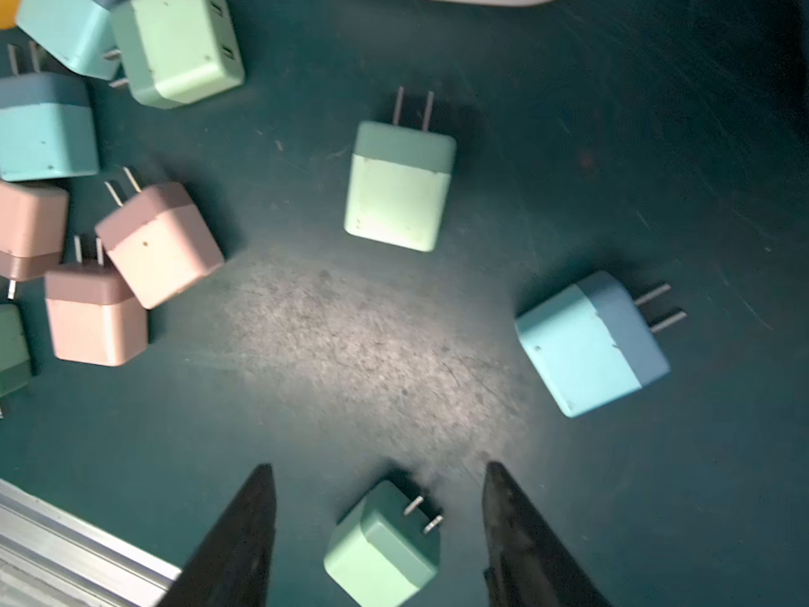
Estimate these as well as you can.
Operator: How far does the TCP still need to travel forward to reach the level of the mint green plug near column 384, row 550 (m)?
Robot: approximately 0.062 meters
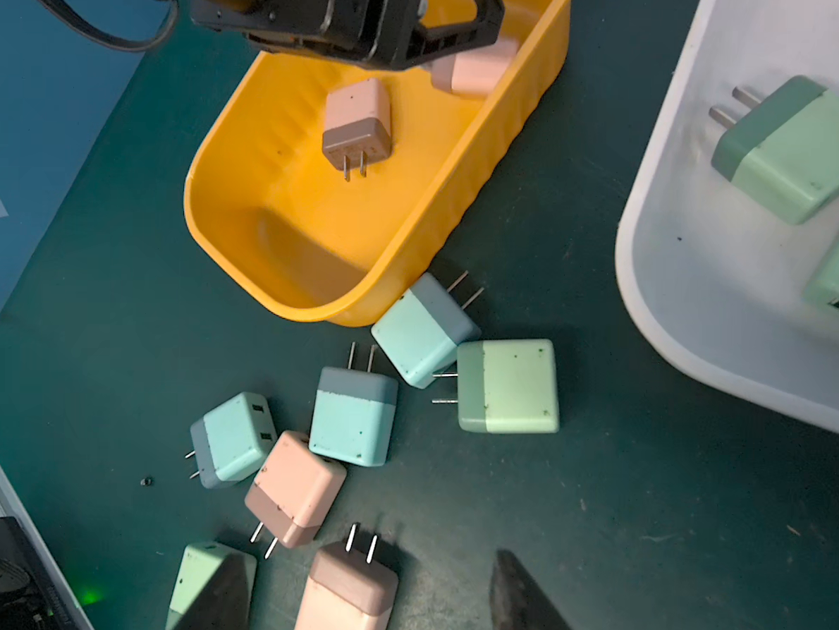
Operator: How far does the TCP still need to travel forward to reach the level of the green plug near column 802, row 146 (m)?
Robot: approximately 0.150 meters
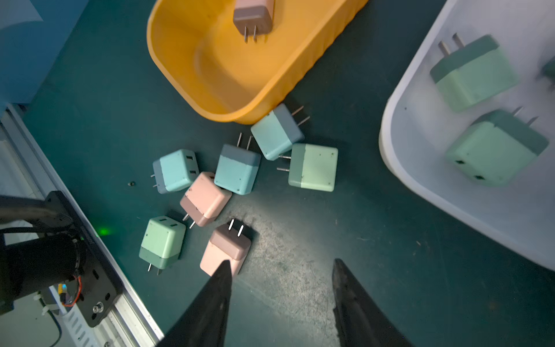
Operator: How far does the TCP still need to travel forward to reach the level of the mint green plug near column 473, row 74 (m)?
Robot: approximately 0.116 meters
